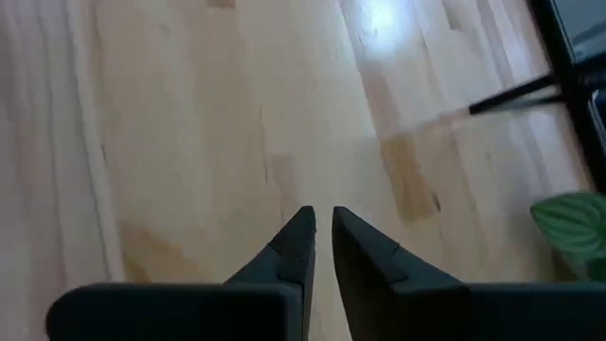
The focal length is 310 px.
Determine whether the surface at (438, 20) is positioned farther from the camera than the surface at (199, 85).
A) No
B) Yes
B)
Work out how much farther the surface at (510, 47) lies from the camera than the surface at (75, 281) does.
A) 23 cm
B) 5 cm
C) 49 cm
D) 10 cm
A)
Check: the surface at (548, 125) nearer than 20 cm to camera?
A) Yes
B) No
B)
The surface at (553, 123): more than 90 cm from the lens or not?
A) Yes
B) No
B)
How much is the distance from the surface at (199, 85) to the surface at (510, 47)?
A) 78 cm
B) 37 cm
B)
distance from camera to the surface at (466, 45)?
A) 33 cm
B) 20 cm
A)
